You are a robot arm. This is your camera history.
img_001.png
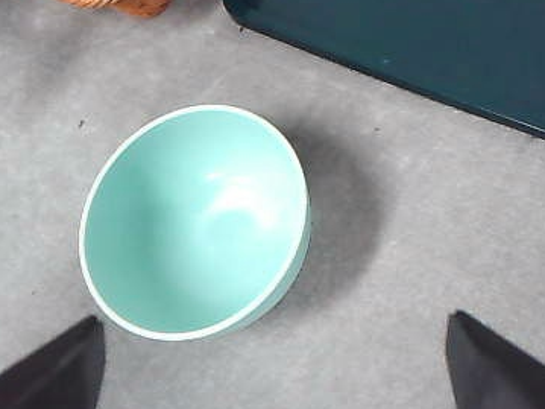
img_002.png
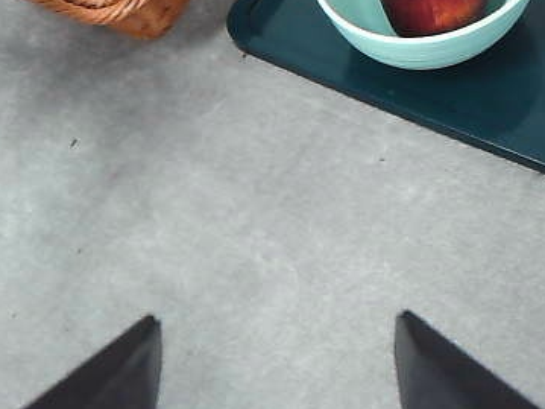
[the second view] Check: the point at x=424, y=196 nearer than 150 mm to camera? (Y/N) N.
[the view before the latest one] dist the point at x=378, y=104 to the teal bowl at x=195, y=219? Approx. 121 mm.
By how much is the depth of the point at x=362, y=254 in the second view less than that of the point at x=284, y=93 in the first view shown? 54 mm.
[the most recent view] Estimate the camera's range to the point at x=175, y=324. Approx. 361 mm.
